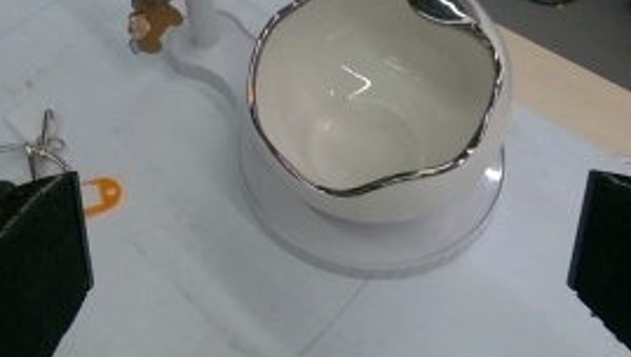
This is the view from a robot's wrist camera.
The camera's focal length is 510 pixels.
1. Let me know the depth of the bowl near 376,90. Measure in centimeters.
32 centimeters.
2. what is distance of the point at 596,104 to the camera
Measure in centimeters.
Roughly 38 centimeters from the viewpoint.
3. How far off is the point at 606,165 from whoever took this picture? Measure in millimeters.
Maybe 337 millimeters.
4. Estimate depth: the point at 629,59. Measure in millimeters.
Estimated at 1262 millimeters.
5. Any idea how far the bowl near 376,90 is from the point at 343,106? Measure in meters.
0.02 meters or so.
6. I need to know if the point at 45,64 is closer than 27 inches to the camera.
yes
